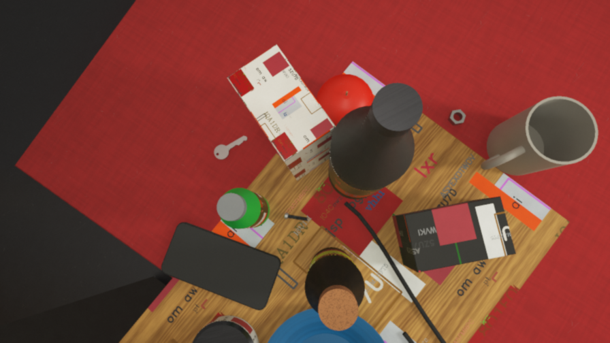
What's the camera-distance offset of the key at (x=226, y=149) beyond the bottle at (x=243, y=209)?
Roughly 0.136 m
Distance, the bottle at (x=243, y=209) to the phone at (x=221, y=265)?
Roughly 0.148 m
Where along the depth axis is point (x=393, y=185), counting from the camera?
Roughly 0.513 m
Depth comparison between the box at (x=285, y=111) and the phone at (x=221, y=265): which is farther?
The phone
Who is nearer to the camera, point (x=399, y=218) or point (x=154, y=70)?
Point (x=399, y=218)
What's the depth to point (x=559, y=113)?
Roughly 0.448 m
Assess if point (x=454, y=233) is at a larger distance from the camera than point (x=533, y=126). (yes/no)
No
At what distance from the camera does point (x=416, y=240) appear?
Roughly 0.425 m
